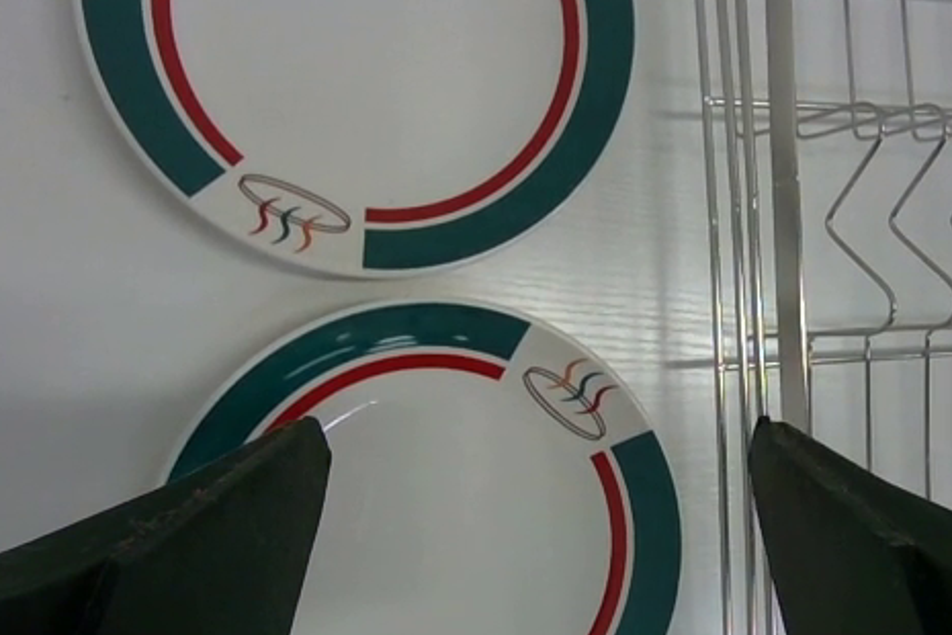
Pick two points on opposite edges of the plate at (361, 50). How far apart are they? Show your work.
Physical span ≈ 19.6 cm
Edge pixels: (91, 61), (631, 61)
Span in pixels = 631 - 91 = 540 px
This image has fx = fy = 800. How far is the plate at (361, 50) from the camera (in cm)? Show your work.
Distance from the camera = focal length × physical span / span in pixels = 800 × 19.6 / 540 = 29.0 cm
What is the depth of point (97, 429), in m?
0.28
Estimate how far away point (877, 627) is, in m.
0.09
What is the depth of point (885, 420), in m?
0.37
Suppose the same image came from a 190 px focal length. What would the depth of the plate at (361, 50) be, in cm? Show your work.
Distance from the camera = focal length × physical span / span in pixels = 190 × 19.6 / 540 = 6.9 cm
